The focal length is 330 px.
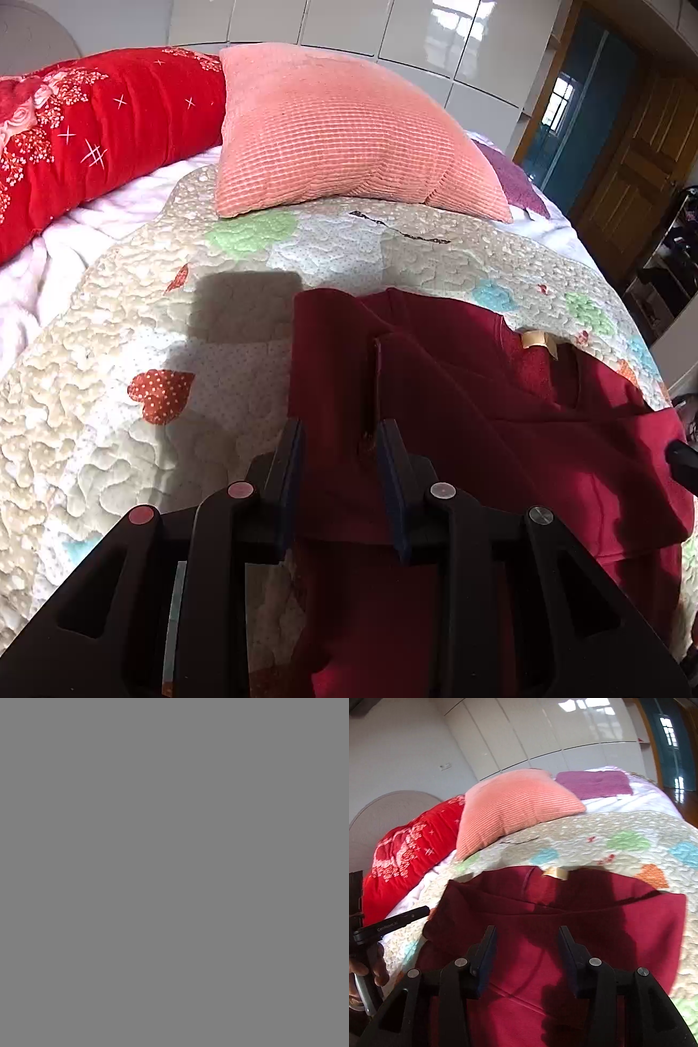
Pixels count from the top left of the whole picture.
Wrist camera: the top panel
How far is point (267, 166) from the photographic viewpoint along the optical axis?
279 millimetres

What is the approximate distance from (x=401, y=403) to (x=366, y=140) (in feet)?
0.933

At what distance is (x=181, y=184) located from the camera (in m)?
0.326

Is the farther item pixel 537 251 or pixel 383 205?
pixel 537 251

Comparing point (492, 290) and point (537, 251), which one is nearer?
point (492, 290)

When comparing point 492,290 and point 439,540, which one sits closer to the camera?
point 439,540

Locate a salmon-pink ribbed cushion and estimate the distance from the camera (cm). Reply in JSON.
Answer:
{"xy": [343, 134], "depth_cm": 29.2}

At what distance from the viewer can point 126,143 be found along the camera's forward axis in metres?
0.276

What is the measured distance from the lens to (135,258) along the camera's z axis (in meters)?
0.252

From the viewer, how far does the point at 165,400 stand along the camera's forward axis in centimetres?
18.2

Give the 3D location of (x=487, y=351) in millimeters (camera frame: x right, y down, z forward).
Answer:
(113, 2, 255)

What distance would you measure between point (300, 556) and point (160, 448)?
100mm

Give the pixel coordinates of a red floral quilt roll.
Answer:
(20,151)

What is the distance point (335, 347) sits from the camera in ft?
0.594

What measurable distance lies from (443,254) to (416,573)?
1.016ft

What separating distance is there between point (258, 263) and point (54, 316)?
189 millimetres

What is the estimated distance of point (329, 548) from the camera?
0.446ft

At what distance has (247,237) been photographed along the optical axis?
0.292m

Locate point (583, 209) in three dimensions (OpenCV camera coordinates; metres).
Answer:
(2.147, -1.257, 2.253)
